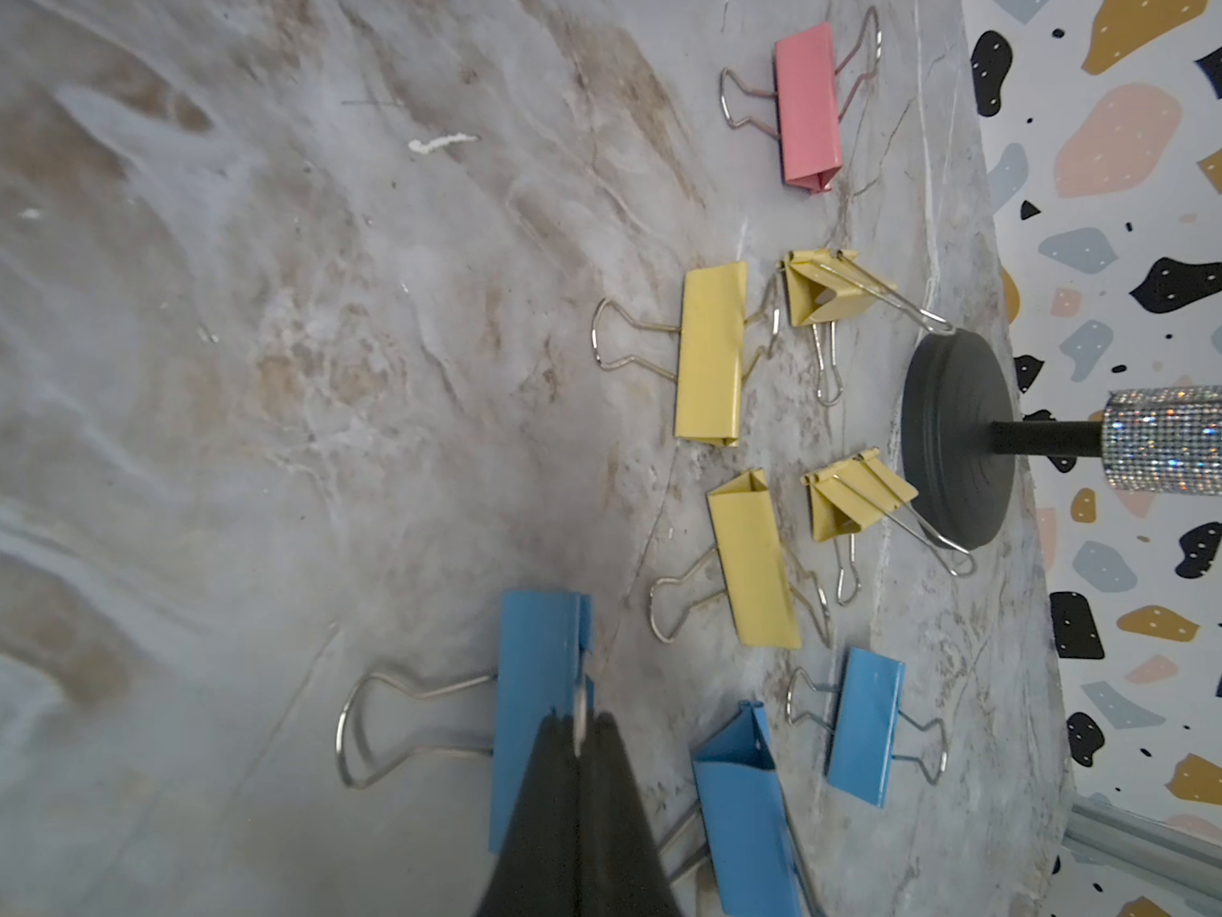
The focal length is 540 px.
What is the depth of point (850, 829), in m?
0.229
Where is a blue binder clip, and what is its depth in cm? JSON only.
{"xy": [562, 697], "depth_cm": 10.2}
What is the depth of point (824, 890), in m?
0.216
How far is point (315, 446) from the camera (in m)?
0.111
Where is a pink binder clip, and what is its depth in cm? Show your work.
Position in the image: (803, 54)
Endpoints: (790, 37), (841, 165)
Size in the image = √((841 − 790)² + (165 − 37)²) = 138 px
Physical size ≈ 5.2 cm
Depth = focal length × physical size ÷ size in the image = 540 × 5.2 ÷ 138 = 20.3 cm
